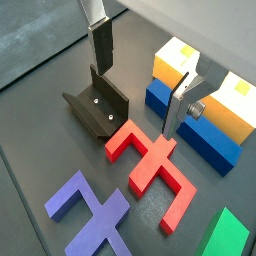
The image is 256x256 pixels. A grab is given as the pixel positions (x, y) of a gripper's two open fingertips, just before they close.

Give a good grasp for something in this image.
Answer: [[133, 158], [159, 191]]

